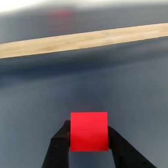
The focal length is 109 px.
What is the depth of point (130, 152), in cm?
8.3
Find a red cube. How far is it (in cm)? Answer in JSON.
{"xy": [89, 131], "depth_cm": 11.2}
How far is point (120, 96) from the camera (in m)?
0.16
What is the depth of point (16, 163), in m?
0.13
